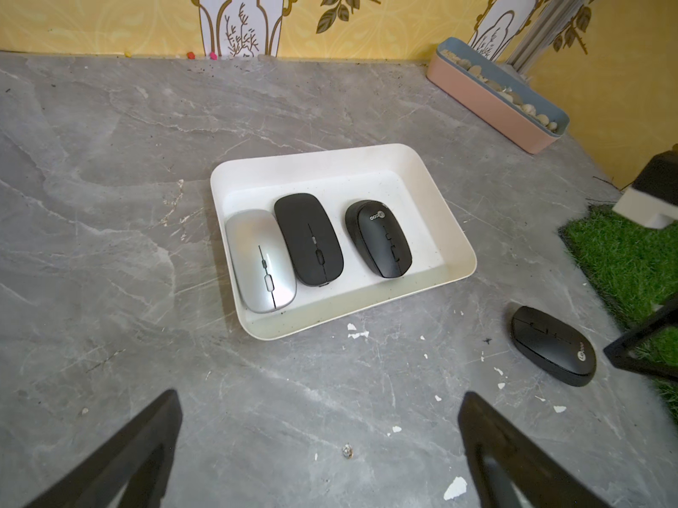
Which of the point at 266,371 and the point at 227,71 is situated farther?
the point at 227,71

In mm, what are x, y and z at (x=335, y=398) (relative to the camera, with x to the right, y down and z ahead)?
(-4, 126, 269)

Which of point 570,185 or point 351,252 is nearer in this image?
point 351,252

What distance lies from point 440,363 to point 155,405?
29.1 centimetres

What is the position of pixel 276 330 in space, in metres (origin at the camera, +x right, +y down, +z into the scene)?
(-0.062, 0.071, 0.277)

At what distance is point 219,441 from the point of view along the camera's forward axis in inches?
8.95

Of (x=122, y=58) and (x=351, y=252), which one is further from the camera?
(x=122, y=58)

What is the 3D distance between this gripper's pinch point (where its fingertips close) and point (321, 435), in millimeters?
186

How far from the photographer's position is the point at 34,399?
200 millimetres

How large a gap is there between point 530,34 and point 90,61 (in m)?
0.882

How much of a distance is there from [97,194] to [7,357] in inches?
6.12

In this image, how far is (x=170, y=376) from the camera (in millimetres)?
234

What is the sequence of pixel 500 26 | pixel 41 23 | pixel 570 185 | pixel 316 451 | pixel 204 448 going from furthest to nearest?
pixel 500 26 → pixel 570 185 → pixel 41 23 → pixel 316 451 → pixel 204 448

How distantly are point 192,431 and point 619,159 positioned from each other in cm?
88.9

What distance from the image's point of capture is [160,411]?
0.081 metres

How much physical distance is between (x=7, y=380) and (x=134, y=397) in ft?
0.304

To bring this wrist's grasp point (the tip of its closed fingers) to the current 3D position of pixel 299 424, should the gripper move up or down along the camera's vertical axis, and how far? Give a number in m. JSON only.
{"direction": "down", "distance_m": 0.092}

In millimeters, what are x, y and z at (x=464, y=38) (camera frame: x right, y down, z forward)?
(267, -436, 627)

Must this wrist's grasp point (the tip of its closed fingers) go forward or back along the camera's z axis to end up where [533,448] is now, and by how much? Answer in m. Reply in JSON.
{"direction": "back", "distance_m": 0.022}

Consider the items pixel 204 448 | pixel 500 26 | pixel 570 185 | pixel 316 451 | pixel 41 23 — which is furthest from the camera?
pixel 500 26

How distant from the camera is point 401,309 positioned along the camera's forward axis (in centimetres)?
32.9

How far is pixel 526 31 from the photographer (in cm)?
68.4

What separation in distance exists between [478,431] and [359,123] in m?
0.433

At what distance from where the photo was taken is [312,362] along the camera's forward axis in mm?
276

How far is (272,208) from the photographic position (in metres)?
0.335

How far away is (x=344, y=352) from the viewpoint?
290 mm

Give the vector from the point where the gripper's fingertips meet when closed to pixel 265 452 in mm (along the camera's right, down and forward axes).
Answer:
(-53, 106, 138)
